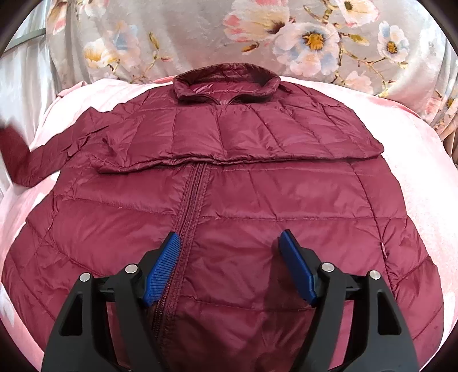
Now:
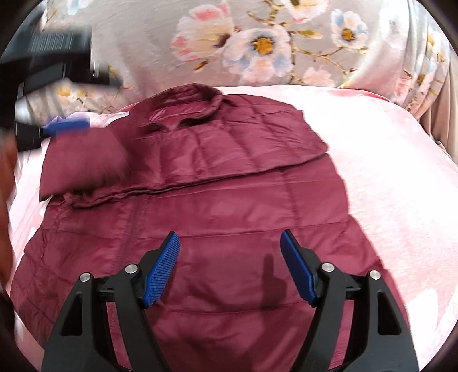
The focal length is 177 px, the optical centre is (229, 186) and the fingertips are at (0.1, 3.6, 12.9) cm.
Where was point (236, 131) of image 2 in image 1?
[300, 116]
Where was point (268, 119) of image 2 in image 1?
[328, 111]
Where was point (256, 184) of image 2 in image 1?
[333, 171]
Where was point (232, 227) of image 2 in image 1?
[319, 210]
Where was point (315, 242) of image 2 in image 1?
[391, 233]
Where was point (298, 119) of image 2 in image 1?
[353, 116]
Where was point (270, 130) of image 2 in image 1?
[332, 122]
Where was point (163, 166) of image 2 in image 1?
[224, 137]
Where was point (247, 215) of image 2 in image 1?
[334, 199]
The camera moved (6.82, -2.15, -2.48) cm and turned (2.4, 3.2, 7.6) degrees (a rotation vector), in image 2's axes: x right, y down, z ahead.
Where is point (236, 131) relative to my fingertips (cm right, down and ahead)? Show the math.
Same point in image 1: (300, 116)
Lens distortion: too large to triangulate
Estimated depth ≈ 27.1 cm
Right of the camera ≈ 1.2 cm
Down from the camera ≈ -8.7 cm
From the fingertips = (right, down, depth) − fingertips = (1.2, -8.7, 27.1) − (0.1, 3.6, 12.9) = (1.1, -12.3, 14.2) cm
Between the fingers? no
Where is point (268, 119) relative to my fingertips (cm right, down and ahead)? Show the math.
Same point in image 1: (328, 111)
Lens distortion: too large to triangulate
Estimated depth ≈ 27.6 cm
Right of the camera ≈ 6.6 cm
Down from the camera ≈ -11.2 cm
From the fingertips = (right, down, depth) − fingertips = (6.6, -11.2, 27.6) − (0.1, 3.6, 12.9) = (6.5, -14.8, 14.7) cm
Between the fingers? no
